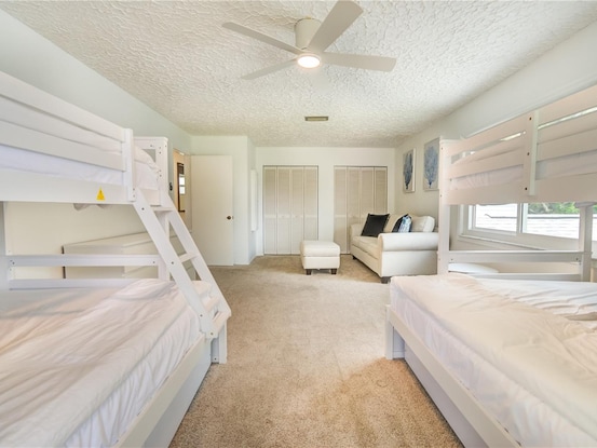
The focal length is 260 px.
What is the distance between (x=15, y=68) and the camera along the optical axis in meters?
1.89

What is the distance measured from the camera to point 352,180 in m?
5.60

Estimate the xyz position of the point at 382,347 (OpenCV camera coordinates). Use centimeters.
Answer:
(63, 91, 192)

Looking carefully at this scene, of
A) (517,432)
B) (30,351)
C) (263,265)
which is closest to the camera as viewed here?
(517,432)

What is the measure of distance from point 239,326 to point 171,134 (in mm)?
3083

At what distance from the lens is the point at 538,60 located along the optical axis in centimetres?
210

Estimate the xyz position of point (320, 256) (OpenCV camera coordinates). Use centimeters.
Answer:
(34, 49, 395)

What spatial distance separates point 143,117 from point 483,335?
3.81 meters

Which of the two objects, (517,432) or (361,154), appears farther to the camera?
(361,154)

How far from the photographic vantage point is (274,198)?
5.63m

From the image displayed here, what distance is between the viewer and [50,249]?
82.2 inches

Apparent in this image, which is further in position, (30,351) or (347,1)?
(347,1)

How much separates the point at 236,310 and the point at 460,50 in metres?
3.02

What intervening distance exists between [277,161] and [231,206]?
59.2 inches

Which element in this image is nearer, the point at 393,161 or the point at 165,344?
the point at 165,344

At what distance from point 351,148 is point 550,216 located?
3.80 metres

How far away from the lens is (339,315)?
98.5 inches

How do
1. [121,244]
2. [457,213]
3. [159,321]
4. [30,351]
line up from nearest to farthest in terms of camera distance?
[30,351]
[159,321]
[121,244]
[457,213]

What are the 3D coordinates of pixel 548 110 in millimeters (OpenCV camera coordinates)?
(1041, -470, 1042)

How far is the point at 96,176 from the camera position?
3.65 ft

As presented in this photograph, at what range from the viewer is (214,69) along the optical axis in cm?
244

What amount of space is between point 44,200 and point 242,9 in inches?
62.2

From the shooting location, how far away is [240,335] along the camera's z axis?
2163 millimetres
